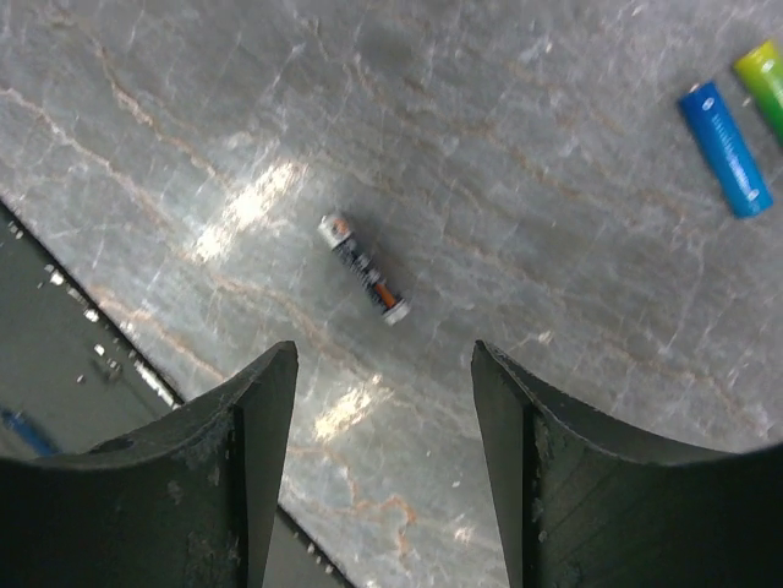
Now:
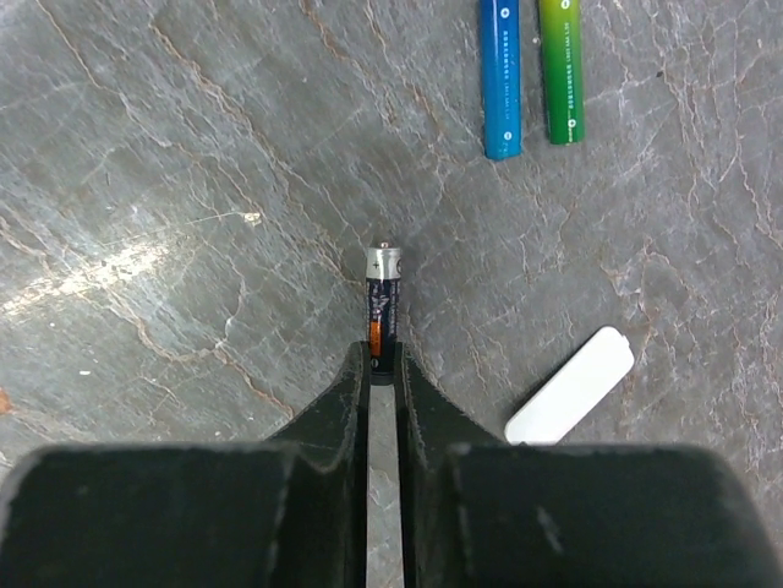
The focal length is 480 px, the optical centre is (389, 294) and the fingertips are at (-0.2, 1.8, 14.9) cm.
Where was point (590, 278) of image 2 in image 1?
out of view
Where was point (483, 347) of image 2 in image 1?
out of view
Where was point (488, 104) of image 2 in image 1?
[720, 172]
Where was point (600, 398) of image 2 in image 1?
out of view
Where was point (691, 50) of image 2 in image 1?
out of view
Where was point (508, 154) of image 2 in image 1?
[760, 205]
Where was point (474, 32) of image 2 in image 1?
[682, 125]
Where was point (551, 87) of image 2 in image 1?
[780, 132]
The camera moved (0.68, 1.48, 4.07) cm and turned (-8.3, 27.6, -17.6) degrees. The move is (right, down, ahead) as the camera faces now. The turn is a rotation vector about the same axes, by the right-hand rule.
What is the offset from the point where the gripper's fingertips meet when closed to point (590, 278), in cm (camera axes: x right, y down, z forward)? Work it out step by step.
In image 1: out of view, so can't triangulate
Estimated depth ≈ 17.5 cm
Right of the camera = (x − centre x) × depth ÷ focal length = (590 − 389) × 17.5 ÷ 480 = 7.3 cm
Down from the camera = (y − centre y) × depth ÷ focal length = (278 − 294) × 17.5 ÷ 480 = -0.6 cm
Offset = (right, down, depth) − fingertips = (7.3, -0.6, 17.5) − (-0.2, 1.8, 14.9) = (7.5, -2.4, 2.6) cm
If I closed now, would that point be between the fingertips? no
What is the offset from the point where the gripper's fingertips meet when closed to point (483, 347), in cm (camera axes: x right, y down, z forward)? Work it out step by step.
In image 1: out of view, so can't triangulate
Estimated depth ≈ 17.3 cm
Right of the camera = (x − centre x) × depth ÷ focal length = (483 − 389) × 17.3 ÷ 480 = 3.4 cm
Down from the camera = (y − centre y) × depth ÷ focal length = (347 − 294) × 17.3 ÷ 480 = 1.9 cm
Offset = (right, down, depth) − fingertips = (3.4, 1.9, 17.3) − (-0.2, 1.8, 14.9) = (3.6, 0.1, 2.4) cm
If I closed now, would that point be between the fingertips? no
